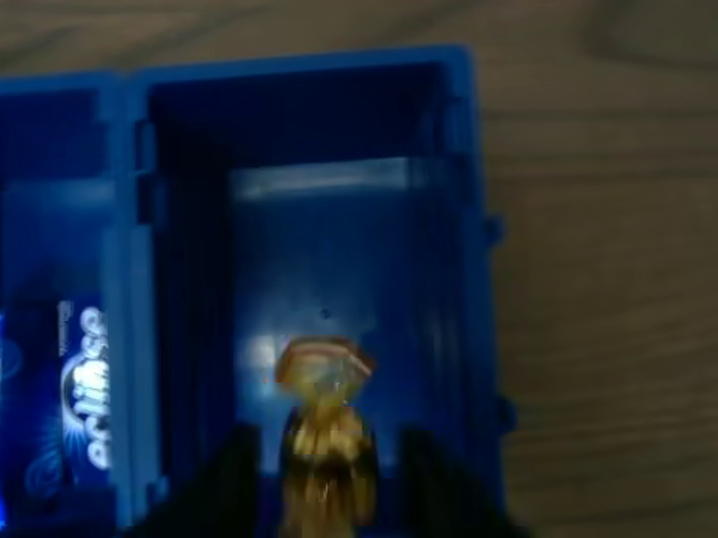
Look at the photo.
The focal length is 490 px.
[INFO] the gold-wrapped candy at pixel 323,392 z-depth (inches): 3
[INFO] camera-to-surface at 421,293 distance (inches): 8
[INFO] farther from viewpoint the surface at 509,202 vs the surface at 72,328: surface at 509,202
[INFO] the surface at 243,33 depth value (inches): 9
